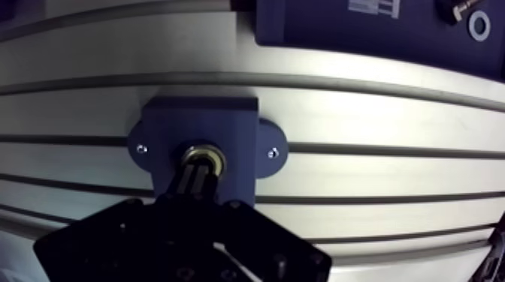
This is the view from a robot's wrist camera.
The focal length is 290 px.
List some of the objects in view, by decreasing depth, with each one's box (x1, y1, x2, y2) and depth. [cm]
metal bolt: [136, 144, 148, 154], 20.8 cm
metal bolt: [268, 147, 280, 159], 20.7 cm
blue mounting block: [128, 97, 288, 206], 18.5 cm
brass ring: [181, 145, 225, 177], 18.3 cm
metal washer: [468, 10, 491, 42], 15.1 cm
metal bolt: [310, 253, 324, 265], 9.5 cm
metal bolt: [274, 254, 287, 280], 9.5 cm

